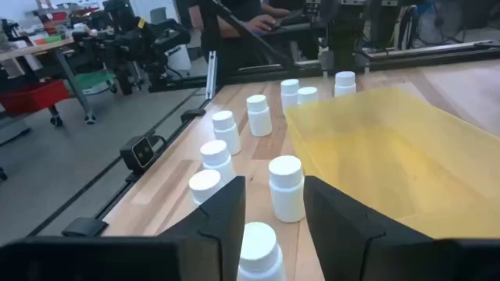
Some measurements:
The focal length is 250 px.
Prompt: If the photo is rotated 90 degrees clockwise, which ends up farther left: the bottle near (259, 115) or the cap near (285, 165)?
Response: The cap.

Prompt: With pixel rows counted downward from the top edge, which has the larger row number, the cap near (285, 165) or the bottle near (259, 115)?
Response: The cap.

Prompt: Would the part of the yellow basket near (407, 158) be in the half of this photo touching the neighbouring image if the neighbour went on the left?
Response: No.

